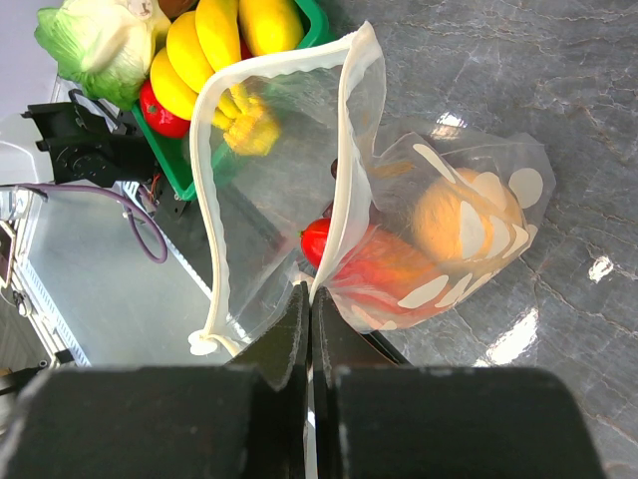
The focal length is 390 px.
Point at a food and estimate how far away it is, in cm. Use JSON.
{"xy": [271, 24], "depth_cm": 33.4}
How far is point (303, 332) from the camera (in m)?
0.099
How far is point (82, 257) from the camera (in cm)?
69.5
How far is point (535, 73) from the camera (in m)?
0.296
